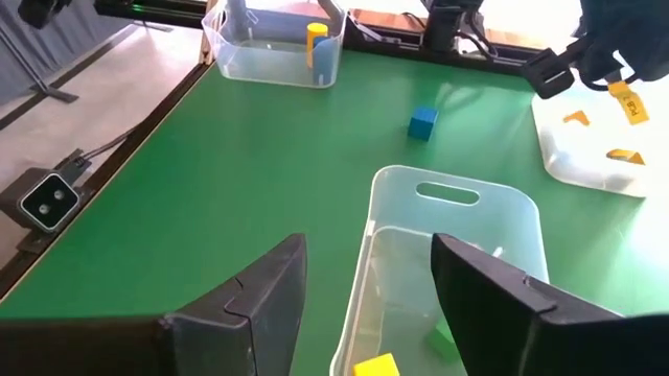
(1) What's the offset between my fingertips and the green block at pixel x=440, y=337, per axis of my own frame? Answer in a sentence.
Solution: Reaching the green block at pixel x=440, y=337 means the fingers travel 64mm to the right, 141mm down and 106mm forward.
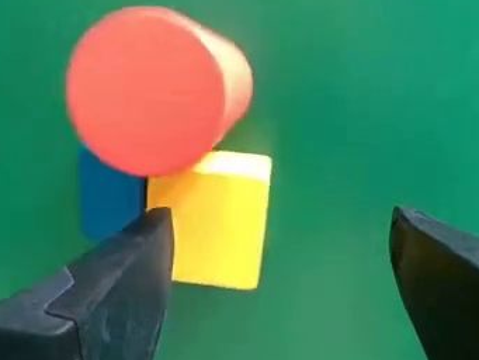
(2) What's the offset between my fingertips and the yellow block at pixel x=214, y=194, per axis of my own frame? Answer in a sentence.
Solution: Reaching the yellow block at pixel x=214, y=194 means the fingers travel 18mm to the left, 6mm up and 4mm forward.
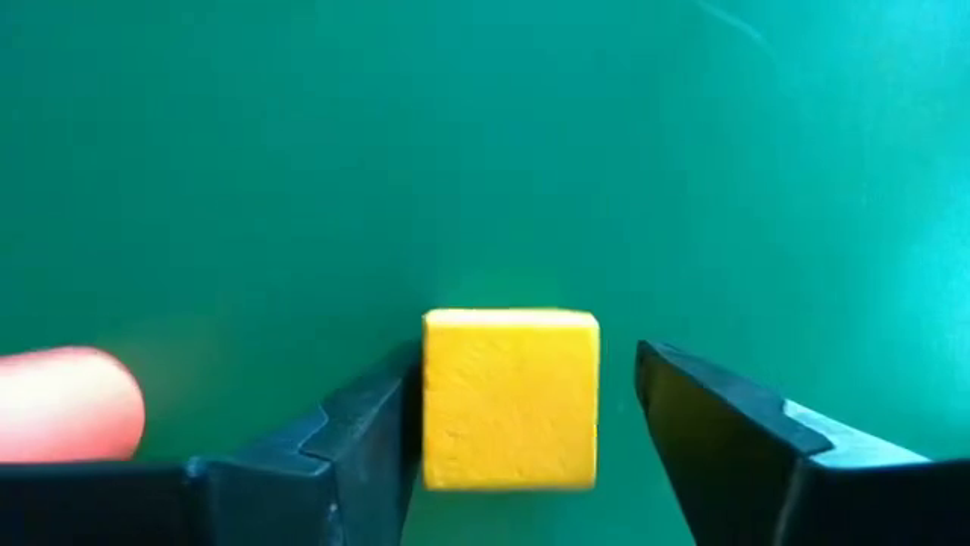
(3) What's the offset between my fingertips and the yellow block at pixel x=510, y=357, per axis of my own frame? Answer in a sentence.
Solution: Reaching the yellow block at pixel x=510, y=357 means the fingers travel 8mm to the left, 15mm up and 25mm back.
